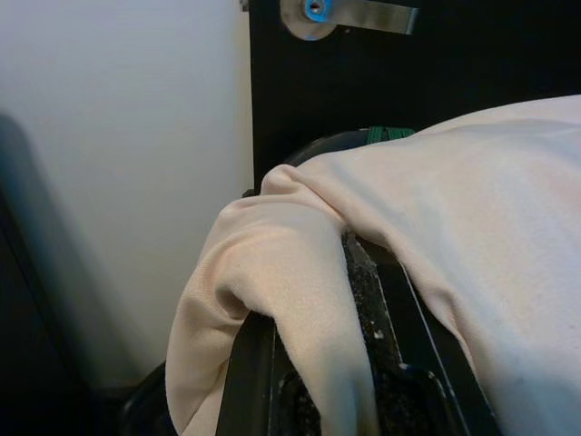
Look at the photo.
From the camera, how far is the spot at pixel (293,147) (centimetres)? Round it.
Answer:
Maybe 44 centimetres.
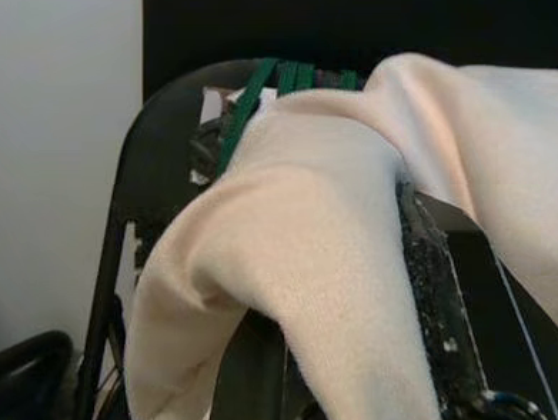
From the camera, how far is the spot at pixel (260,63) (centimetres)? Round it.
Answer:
Maybe 59 centimetres.
